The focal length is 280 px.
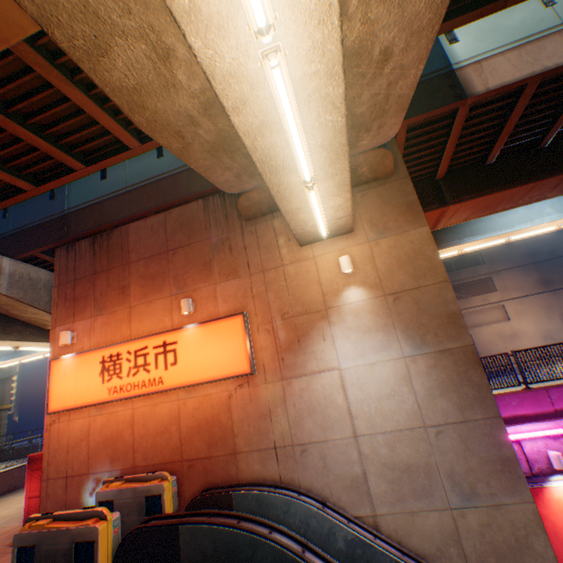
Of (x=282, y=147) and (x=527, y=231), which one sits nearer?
(x=282, y=147)

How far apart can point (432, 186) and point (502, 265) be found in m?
24.4

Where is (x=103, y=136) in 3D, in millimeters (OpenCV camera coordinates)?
(-4541, -3689, 7176)

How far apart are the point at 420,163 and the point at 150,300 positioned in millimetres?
10697

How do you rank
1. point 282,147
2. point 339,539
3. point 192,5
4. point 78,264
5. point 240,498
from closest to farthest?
point 192,5, point 282,147, point 339,539, point 240,498, point 78,264

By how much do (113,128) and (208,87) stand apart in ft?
13.8

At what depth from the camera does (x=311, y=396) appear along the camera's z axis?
6.90 m

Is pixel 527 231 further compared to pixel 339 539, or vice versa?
pixel 527 231

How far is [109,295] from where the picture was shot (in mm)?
9312

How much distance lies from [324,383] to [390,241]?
3.98 metres

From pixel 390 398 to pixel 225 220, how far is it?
22.0ft

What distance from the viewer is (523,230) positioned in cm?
1501

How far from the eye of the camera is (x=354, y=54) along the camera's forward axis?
152 inches

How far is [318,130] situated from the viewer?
4.09 m

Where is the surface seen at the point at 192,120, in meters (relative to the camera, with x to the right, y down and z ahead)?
(-1.38, -2.48, 4.35)

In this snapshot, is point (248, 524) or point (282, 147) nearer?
point (282, 147)

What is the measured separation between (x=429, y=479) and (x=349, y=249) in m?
5.43

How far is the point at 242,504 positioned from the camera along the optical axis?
6.25 m

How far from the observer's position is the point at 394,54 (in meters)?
4.03

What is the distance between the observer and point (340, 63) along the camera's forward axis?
3230mm

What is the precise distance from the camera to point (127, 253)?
9555 mm

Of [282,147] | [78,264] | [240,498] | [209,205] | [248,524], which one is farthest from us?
[78,264]

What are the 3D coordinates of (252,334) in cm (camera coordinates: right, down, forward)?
(-80, 145, 769)
